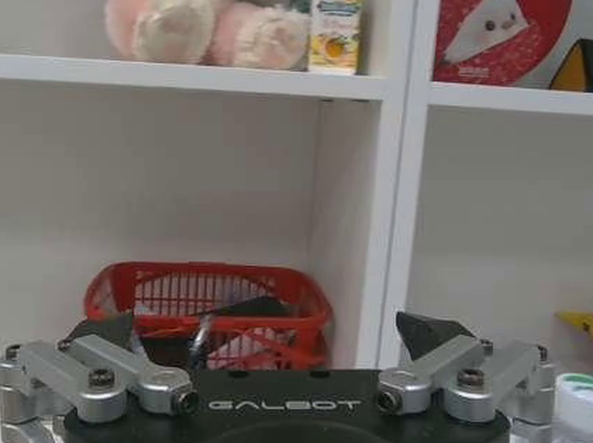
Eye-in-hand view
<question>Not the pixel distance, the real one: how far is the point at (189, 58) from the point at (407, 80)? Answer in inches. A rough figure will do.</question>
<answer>Close to 7 inches.</answer>
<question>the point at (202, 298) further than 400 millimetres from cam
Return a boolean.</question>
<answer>true</answer>
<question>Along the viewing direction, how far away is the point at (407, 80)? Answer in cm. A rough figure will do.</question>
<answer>The depth is 45 centimetres.</answer>
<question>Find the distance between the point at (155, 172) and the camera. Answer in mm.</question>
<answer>659 millimetres from the camera.</answer>
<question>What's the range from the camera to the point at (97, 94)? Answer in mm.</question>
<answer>628 millimetres.</answer>
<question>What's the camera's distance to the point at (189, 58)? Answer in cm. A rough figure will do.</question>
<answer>Its depth is about 44 centimetres.</answer>
